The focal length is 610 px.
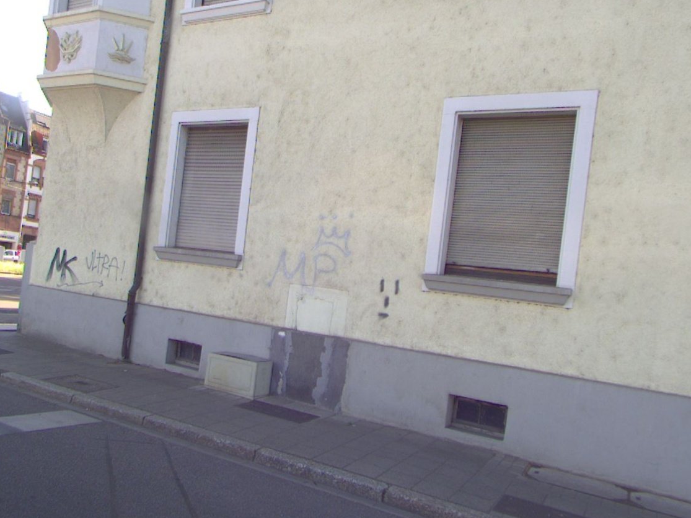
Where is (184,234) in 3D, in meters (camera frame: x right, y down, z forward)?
(-2.34, -0.34, 8.70)

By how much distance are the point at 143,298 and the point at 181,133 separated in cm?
239

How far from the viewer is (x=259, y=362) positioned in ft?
24.4

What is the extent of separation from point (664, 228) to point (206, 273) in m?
5.36

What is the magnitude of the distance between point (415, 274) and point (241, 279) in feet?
7.77

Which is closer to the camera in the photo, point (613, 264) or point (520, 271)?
point (613, 264)

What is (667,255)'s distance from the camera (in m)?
6.06

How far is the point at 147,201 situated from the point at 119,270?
1151 millimetres

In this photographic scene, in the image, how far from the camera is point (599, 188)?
20.8 feet

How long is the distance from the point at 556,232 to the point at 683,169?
1.21 metres

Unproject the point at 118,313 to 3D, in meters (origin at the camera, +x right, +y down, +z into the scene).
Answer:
(-3.42, 0.78, 8.86)

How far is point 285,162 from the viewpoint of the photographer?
7890mm

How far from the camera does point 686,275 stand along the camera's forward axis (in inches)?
236

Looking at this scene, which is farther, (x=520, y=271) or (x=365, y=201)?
(x=365, y=201)

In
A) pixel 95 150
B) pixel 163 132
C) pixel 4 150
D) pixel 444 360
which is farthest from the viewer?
pixel 4 150

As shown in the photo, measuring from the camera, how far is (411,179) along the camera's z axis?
716 centimetres

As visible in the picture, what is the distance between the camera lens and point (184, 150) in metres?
8.79

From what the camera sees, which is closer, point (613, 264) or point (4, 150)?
point (613, 264)

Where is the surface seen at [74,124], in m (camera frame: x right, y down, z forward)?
(-4.40, -2.11, 9.59)

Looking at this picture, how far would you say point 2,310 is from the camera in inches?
555

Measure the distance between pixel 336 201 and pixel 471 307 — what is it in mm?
2043

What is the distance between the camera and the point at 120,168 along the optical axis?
915 cm

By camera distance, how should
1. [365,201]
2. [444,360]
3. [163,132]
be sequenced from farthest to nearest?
[163,132] → [365,201] → [444,360]
